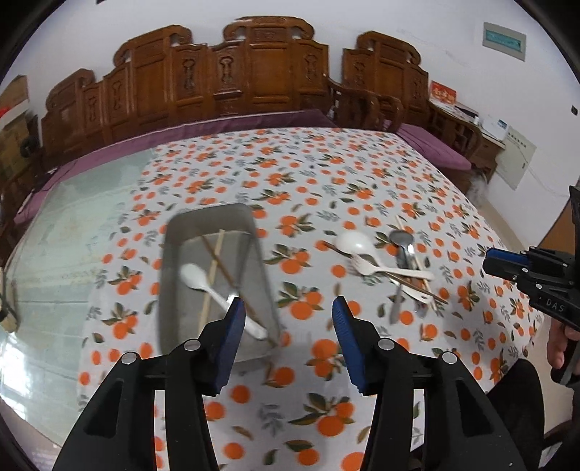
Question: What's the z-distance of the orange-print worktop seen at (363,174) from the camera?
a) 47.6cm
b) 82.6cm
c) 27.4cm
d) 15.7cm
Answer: a

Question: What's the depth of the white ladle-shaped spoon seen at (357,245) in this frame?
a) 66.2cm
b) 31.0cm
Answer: b

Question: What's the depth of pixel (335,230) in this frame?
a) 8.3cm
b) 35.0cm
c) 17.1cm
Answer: b

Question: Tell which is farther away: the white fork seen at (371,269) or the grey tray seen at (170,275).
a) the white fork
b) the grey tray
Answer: a

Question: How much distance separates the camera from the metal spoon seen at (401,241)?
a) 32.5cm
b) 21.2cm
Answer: a

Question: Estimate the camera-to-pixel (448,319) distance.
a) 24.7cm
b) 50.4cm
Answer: a

